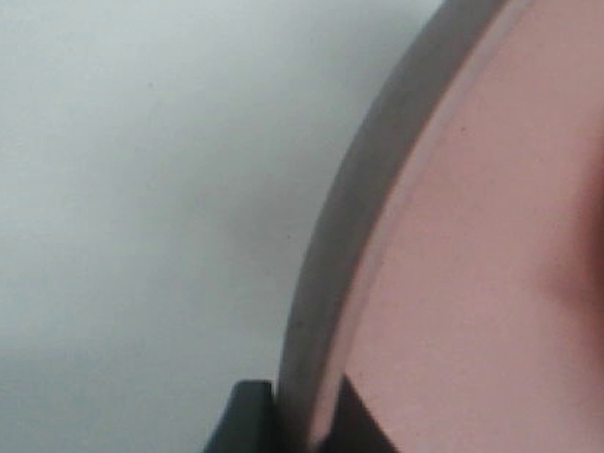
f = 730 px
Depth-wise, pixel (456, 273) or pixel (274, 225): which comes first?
Pixel (456, 273) sits closer.
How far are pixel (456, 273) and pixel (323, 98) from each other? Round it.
Estimated: 12 cm.
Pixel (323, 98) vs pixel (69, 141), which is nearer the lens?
pixel (69, 141)
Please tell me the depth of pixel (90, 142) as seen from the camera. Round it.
Looks like 20 cm.
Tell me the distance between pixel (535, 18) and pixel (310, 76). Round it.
Best guess: 12 cm.
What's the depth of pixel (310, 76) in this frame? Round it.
Roughly 23 cm from the viewpoint.
